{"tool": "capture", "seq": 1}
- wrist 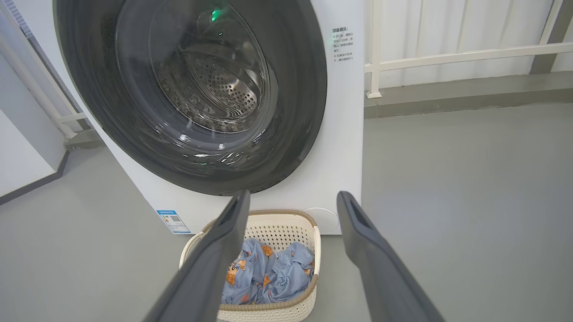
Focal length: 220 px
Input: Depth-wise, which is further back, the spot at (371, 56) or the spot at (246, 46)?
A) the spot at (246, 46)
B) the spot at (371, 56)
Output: B)
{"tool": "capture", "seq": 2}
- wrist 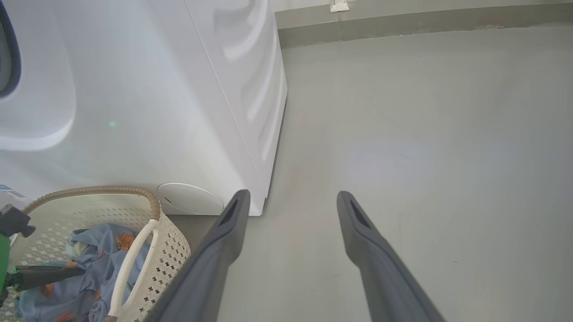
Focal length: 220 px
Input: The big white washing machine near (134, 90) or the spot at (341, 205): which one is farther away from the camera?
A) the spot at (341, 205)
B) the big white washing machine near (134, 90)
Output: B)
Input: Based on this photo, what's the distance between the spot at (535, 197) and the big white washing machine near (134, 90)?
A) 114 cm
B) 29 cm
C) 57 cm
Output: C)
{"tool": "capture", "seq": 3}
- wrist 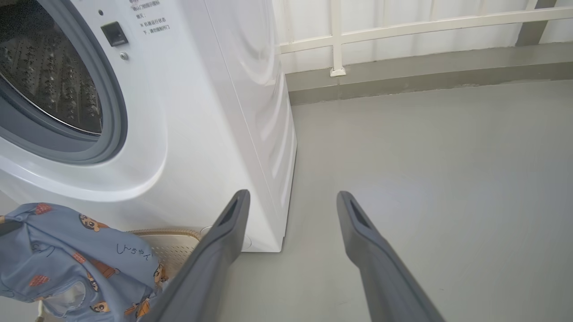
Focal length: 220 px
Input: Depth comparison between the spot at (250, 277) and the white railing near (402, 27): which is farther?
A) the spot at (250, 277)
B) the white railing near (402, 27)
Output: B)
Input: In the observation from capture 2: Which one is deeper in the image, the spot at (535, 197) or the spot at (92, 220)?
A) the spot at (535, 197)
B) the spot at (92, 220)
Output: B)
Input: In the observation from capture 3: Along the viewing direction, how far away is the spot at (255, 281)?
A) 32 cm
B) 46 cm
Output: B)
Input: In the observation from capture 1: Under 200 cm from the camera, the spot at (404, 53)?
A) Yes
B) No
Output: A)
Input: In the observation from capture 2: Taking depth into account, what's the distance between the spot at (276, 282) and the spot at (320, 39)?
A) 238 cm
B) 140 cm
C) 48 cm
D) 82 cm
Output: D)
